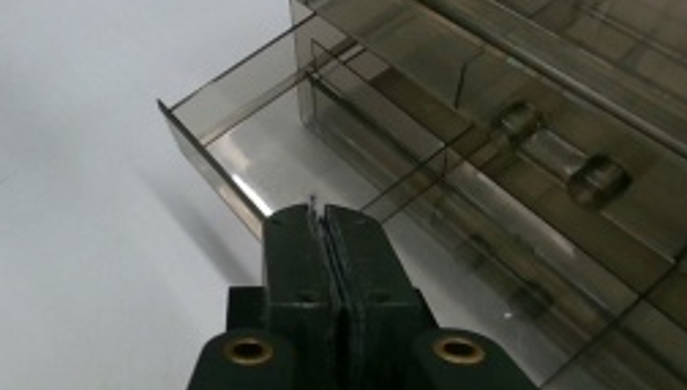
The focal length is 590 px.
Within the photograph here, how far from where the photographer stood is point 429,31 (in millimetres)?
178

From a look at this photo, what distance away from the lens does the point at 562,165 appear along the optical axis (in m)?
0.16

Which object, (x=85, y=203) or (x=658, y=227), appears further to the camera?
(x=85, y=203)

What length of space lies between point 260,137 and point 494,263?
0.401ft

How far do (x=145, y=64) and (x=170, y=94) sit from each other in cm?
2.9

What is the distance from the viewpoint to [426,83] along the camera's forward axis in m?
0.19

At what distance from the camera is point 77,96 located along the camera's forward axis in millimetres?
302

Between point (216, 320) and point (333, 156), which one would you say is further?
point (333, 156)

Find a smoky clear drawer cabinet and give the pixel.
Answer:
(614, 50)

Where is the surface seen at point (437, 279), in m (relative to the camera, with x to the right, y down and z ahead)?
(0.036, 0.033, 0.236)

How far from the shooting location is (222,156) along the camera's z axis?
275 mm

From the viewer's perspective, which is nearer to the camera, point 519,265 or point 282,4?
point 519,265

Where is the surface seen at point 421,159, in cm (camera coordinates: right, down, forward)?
(2.7, -1.3, 22.1)

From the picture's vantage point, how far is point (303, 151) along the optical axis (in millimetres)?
277

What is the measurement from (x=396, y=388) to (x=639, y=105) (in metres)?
0.10

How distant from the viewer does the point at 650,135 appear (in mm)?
142

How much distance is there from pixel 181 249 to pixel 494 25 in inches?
6.00

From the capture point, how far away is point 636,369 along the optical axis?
0.21 meters
